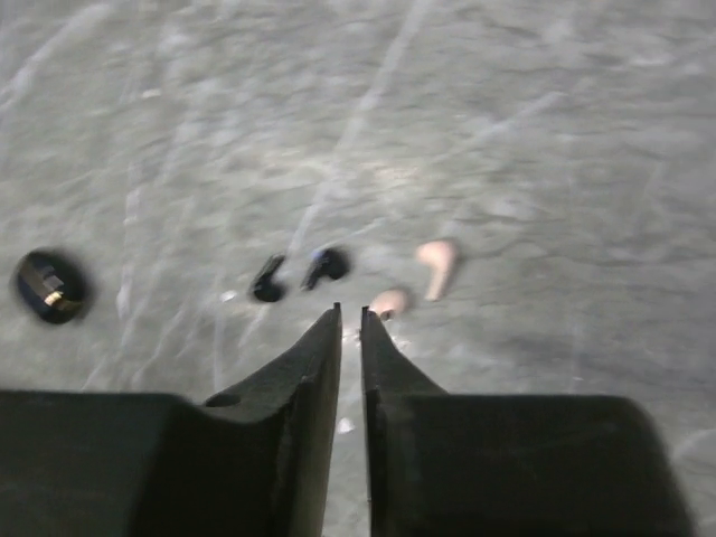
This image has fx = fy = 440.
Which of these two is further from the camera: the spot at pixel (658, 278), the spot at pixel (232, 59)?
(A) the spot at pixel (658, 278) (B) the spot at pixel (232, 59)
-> (B) the spot at pixel (232, 59)
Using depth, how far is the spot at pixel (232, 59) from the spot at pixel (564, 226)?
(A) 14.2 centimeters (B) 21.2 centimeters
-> (B) 21.2 centimeters
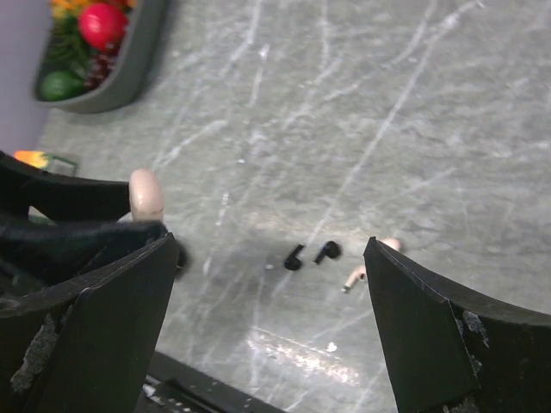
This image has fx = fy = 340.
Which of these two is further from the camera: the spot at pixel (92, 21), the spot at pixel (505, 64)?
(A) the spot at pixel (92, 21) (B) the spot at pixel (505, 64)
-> (A) the spot at pixel (92, 21)
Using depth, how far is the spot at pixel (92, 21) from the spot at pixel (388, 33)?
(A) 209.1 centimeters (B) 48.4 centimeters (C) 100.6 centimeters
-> (B) 48.4 centimeters
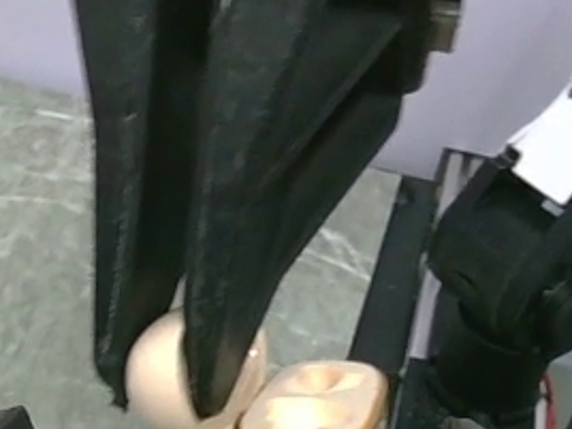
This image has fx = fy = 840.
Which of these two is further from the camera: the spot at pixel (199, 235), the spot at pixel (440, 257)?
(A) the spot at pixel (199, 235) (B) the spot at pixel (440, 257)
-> (B) the spot at pixel (440, 257)
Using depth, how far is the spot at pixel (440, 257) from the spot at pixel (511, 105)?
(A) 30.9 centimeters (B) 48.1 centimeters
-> (A) 30.9 centimeters
